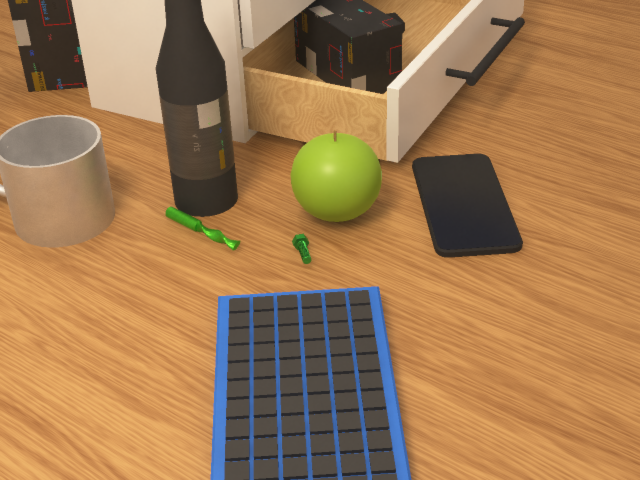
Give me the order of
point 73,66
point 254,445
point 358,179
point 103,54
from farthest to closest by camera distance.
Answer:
point 73,66 > point 103,54 > point 358,179 > point 254,445

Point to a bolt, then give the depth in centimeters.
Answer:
(302,247), 86.1 centimeters

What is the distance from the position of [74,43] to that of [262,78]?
25.3cm

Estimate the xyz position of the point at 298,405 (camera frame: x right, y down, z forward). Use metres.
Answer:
(-0.015, 0.115, 0.697)

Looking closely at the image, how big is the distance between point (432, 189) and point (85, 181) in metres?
0.314

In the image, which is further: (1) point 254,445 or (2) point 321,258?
(2) point 321,258

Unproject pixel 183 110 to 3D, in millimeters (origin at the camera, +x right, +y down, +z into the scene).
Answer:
(-117, -111, 858)

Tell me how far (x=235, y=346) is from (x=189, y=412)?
0.062 metres

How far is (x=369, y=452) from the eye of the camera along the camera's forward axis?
2.176ft

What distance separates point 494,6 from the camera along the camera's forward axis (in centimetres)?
112.9

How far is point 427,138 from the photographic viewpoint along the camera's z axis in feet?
3.358

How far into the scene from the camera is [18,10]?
3.550 feet

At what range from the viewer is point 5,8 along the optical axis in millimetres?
1343

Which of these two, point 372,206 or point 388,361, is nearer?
point 388,361

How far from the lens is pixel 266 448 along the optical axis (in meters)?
0.665

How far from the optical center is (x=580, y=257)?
0.852 m

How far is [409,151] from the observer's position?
3.293 ft

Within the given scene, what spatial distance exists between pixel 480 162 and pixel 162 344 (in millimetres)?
370
